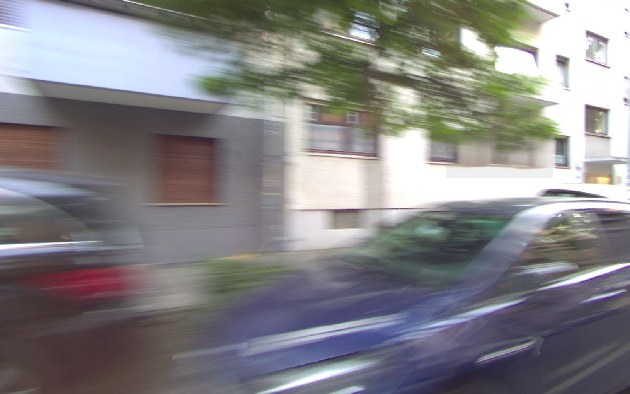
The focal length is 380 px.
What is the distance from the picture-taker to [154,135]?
23.8 feet

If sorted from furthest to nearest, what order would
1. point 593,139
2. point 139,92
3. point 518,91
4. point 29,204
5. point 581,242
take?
point 593,139 > point 139,92 > point 518,91 > point 581,242 > point 29,204

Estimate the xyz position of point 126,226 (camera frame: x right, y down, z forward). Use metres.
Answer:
(-1.60, 0.24, 3.36)

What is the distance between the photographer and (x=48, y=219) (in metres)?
2.45

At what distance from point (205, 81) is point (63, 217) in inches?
130

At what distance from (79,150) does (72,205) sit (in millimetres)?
4796

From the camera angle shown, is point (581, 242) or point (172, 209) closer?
point (581, 242)

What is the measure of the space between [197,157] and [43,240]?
538 cm

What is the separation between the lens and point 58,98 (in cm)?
654

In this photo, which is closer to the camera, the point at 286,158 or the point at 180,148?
the point at 180,148

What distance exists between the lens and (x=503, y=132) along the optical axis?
5455 mm

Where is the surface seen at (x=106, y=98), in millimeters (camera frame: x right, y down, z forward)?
(-3476, -1584, 6572)

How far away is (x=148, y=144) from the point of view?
713cm

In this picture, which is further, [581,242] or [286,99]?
[286,99]

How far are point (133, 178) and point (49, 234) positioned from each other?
16.0ft

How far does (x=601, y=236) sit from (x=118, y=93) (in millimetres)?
6539

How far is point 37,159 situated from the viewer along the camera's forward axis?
647 centimetres

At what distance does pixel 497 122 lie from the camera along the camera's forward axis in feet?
18.0

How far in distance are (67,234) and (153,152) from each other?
16.9 feet

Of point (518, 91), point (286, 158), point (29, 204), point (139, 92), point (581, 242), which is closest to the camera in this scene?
point (29, 204)

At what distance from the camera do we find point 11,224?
2.37 metres

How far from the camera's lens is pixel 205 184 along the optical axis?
772 centimetres

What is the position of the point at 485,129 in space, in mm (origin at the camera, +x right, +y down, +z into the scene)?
(2616, -997, 5674)
